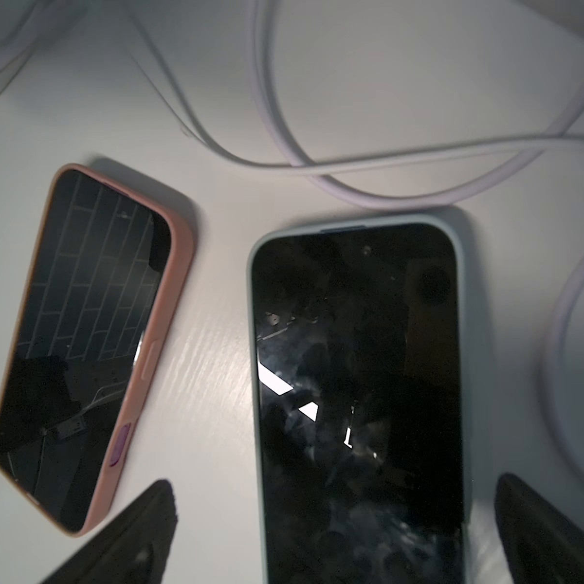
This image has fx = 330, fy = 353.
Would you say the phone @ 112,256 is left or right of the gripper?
Left
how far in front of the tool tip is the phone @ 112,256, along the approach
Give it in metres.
Approximately 0.068 m
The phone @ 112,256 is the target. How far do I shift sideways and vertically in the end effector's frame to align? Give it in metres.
Left by 0.091 m, up by 0.043 m
